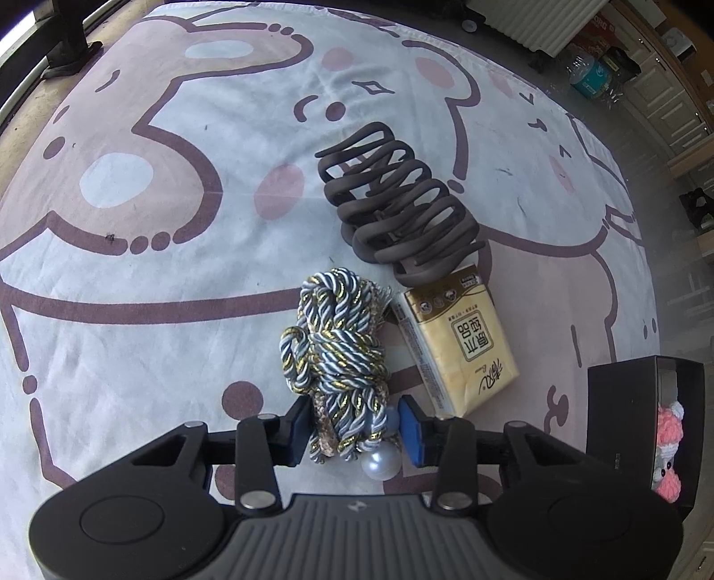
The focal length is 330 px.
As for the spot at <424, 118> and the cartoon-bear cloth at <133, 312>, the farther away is the spot at <424, 118>.
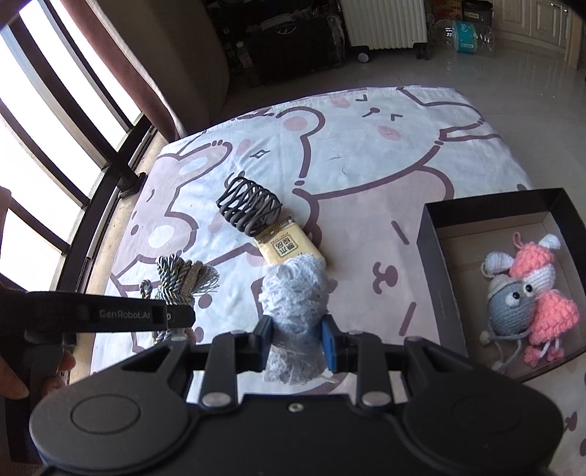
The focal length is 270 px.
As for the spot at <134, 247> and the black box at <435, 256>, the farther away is the spot at <134, 247>.
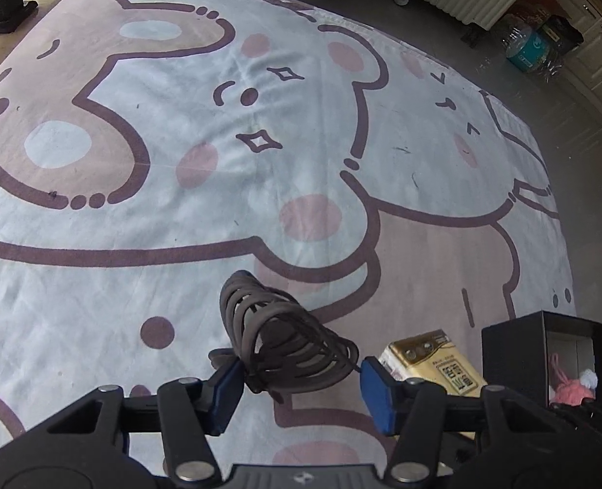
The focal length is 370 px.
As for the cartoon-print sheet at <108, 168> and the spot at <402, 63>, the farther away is the spot at <402, 63>.
